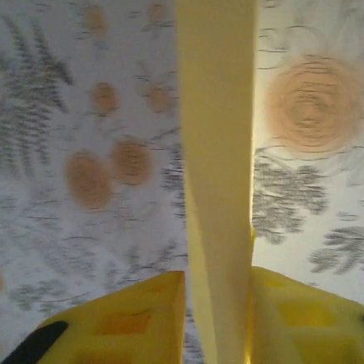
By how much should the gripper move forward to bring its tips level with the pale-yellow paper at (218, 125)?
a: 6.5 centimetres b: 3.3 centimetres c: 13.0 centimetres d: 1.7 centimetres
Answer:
a
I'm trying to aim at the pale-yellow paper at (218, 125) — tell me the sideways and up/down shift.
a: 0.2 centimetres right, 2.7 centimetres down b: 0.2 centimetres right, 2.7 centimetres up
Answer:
b
